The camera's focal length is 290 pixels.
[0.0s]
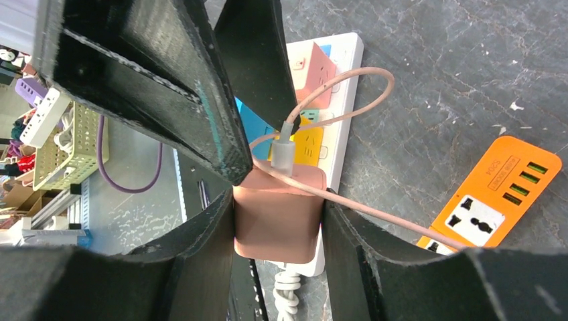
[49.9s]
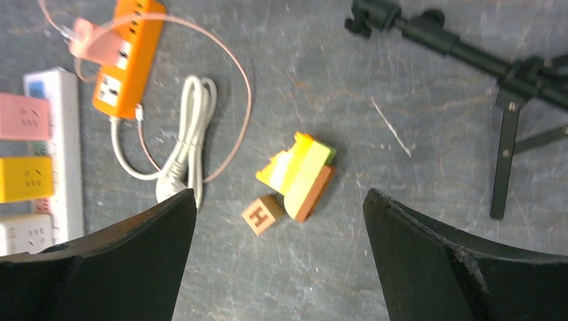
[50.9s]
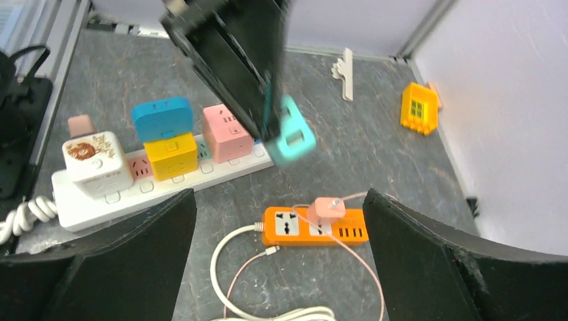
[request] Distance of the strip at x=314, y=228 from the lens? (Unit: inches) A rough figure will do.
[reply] about 16in
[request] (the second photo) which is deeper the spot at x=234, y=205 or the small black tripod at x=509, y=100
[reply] the spot at x=234, y=205
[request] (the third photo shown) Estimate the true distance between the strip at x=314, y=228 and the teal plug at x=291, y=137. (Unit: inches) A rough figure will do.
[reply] about 10in
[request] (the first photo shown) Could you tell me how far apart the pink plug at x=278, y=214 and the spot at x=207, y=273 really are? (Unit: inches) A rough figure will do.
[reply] about 2in
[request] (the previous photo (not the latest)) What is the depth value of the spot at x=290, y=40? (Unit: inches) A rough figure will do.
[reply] about 13in
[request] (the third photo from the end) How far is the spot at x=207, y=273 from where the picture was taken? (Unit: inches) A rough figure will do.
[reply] about 3in
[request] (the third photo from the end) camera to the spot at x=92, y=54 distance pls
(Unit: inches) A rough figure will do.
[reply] about 4in
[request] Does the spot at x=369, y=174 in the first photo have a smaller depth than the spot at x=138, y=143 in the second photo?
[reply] yes
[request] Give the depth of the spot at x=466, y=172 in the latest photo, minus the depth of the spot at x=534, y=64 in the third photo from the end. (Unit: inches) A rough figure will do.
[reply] 12in
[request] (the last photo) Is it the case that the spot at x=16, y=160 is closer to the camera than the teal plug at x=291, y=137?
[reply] no
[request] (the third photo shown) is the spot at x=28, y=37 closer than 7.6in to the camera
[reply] no
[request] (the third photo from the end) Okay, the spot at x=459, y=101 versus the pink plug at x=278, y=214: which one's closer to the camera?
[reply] the pink plug at x=278, y=214
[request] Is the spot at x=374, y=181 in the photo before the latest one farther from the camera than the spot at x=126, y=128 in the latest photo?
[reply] no
